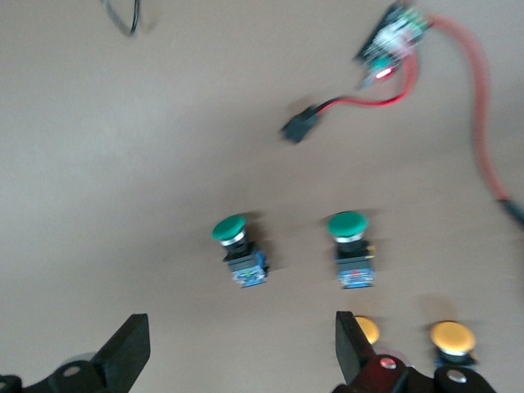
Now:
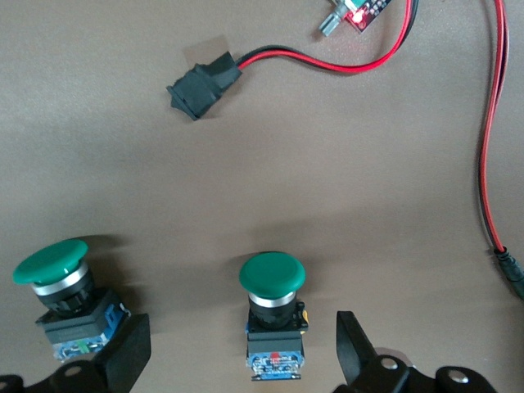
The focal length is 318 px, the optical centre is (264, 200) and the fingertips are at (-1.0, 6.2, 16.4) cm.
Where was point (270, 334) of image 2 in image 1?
[349, 259]
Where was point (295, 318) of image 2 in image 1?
[364, 249]
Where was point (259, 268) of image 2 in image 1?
[339, 221]
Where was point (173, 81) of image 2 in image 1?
[282, 125]
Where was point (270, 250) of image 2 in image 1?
[345, 211]
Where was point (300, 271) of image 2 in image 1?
[363, 221]
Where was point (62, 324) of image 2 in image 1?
[236, 261]
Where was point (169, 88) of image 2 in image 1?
[280, 129]
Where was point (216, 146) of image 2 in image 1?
[309, 155]
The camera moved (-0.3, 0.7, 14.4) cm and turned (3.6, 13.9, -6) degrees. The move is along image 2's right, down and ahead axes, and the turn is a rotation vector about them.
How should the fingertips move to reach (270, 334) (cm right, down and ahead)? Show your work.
In image 1: (349, 259)
Lens distortion: small
Without the rotation = (349, 259) rotated by (-3.6, -13.9, 6) degrees = (263, 282)
Disparity in y = 282 - 334 = -52 px
Pixels from centre = 282 - 200 = 82 px
Depth = (focal length × move down - pixels from centre × move ahead) / disparity = (318 × 0.7 - 82 × 14.4) / (-52) = (222.6 - 1180.8) / (-52) = -958.2 / (-52) = 18.4 cm
Right of the camera = (x - centre x) × depth / focal length = (270 - 264) × 18.4 / 318 = 0.3 cm
Down from the camera = (y - centre y) × depth / focal length = (334 - 200) × 18.4 / 318 = 7.8 cm
From the fingertips = (right, down, depth) - fingertips = (0.3, 7.8, 18.4) - (-1.0, 6.2, 16.4) = (1.3, 1.6, 2.0) cm
Between the fingers? no
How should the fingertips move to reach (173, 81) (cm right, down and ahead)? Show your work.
In image 1: (282, 125)
Lens distortion: small
Without the rotation = (282, 125) rotated by (-3.6, -13.9, 6) degrees = (211, 143)
Disparity in y = 143 - 81 = 62 px
Pixels from centre = 143 - 200 = -57 px
Depth = (focal length × move down - pixels from centre × move ahead) / disparity = (318 × 0.7 - (-57) × 14.4) / 62 = (222.6 - (-820.8)) / 62 = 1043.4 / 62 = 16.8 cm
Right of the camera = (x - centre x) × depth / focal length = (173 - 264) × 16.8 / 318 = -4.8 cm
Down from the camera = (y - centre y) × depth / focal length = (81 - 200) × 16.8 / 318 = -6.3 cm
From the fingertips = (right, down, depth) - fingertips = (-4.8, -6.3, 16.8) - (-1.0, 6.2, 16.4) = (-3.8, -12.5, 0.4) cm
Between the fingers? no
